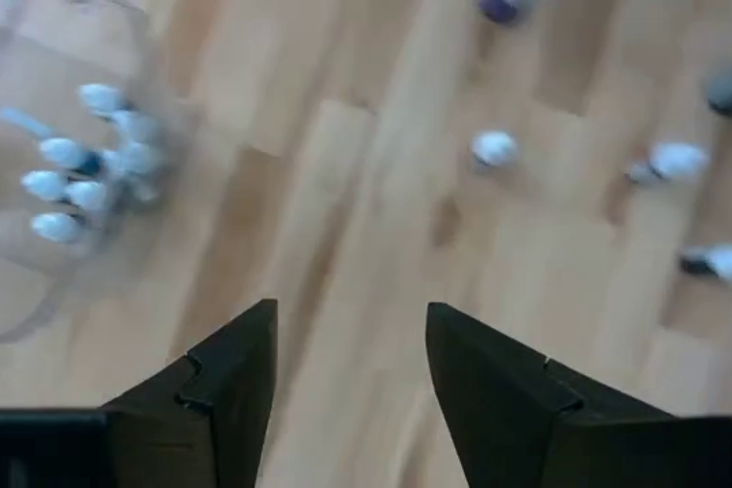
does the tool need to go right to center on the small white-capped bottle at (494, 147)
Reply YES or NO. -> YES
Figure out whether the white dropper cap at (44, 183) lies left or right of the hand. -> left
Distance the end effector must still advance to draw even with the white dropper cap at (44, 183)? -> 167 mm
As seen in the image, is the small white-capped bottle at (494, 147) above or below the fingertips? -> above
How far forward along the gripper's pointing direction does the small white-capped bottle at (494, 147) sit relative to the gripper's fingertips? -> 169 mm
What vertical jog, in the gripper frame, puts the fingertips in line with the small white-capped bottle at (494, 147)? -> 23 mm up
